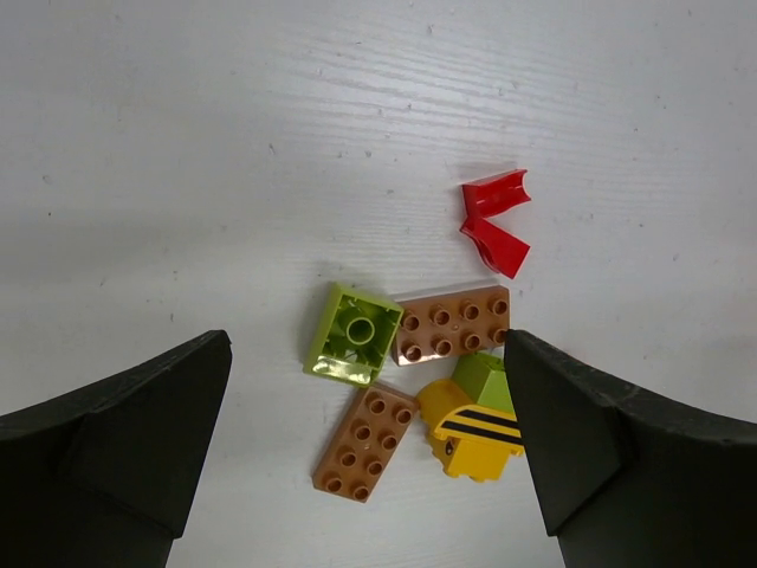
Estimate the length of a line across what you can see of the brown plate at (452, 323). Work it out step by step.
Physical span ≈ 3.4 cm
Opposite edges: (444, 293), (456, 356)
Span in the image = sqrt((456 - 444)^2 + (356 - 293)^2) = 64 px
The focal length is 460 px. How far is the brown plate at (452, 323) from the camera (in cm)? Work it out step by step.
Distance from the camera = focal length * physical span / span in the image = 460 * 3.4 / 64 = 24.4 cm
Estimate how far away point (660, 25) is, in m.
0.237
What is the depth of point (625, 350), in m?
0.284
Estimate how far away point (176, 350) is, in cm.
12.4
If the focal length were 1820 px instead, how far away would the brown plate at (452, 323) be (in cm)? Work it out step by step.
Distance from the camera = focal length * physical span / span in the image = 1820 * 3.4 / 64 = 96.7 cm
